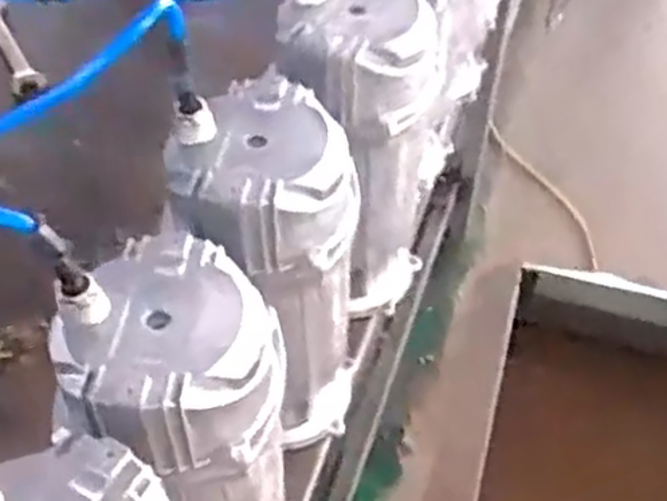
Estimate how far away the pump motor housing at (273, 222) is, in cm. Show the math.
Edges: (235, 83), (330, 435)
Actual size ~ 27.8 cm
Apparent size = sqrt((330 - 235)**2 + (435 - 83)**2) = 365 px
Focal length ~ 880 px
Distance = focal length * actual size / apparent size = 880 * 27.8 / 365 = 67.0 cm
